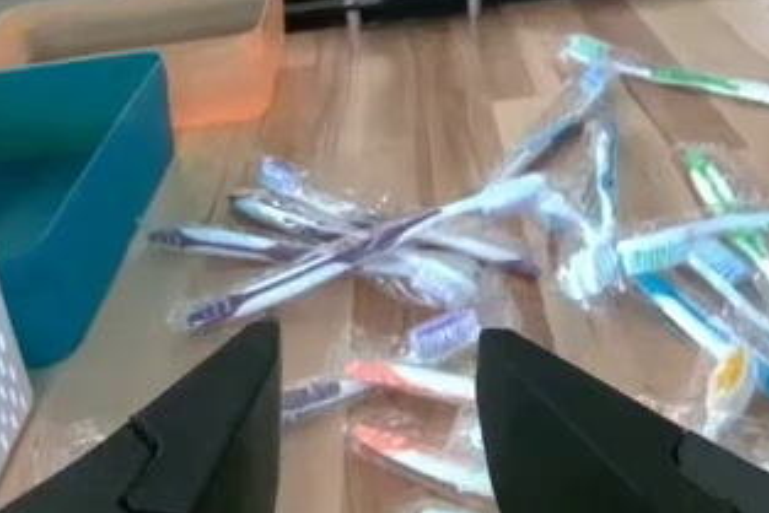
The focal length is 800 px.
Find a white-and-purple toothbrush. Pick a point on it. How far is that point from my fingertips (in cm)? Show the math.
Where the fingertips would meet: at (383, 376), depth ≈ 11.0 cm
White-and-purple toothbrush: at (504, 197), depth ≈ 40.6 cm
Forward = object depth - fingertip depth = 40.6 - 11.0 = 29.6 cm
Right of the fingertips ≈ 8.9 cm
Down from the fingertips ≈ -4.0 cm
Total distance = √(forward² + right² + down²) = √(29.6² + 8.9² + (-4.0)²) = 31.2 cm
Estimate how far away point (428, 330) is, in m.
0.339
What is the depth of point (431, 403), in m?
0.319
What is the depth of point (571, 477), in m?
0.077
